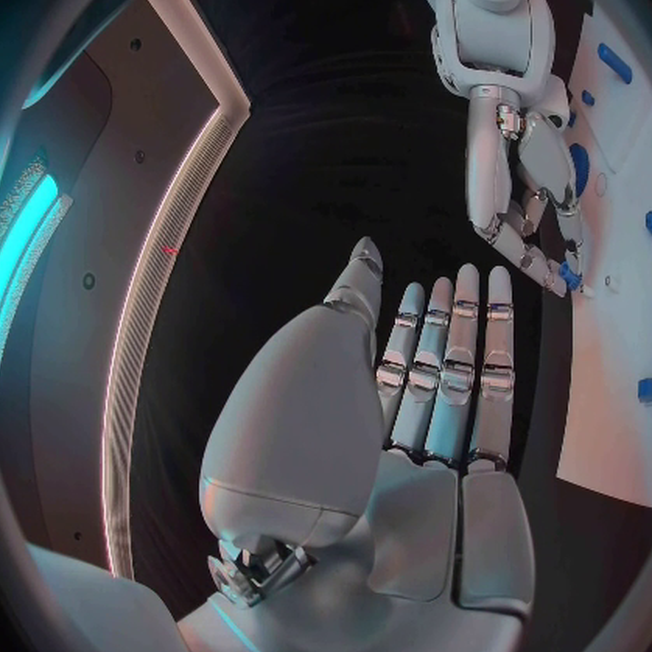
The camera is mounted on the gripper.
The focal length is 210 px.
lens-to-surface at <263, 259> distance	87 cm
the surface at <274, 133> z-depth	110 cm
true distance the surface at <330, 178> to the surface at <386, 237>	36 cm
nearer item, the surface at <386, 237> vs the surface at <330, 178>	The surface at <386, 237>
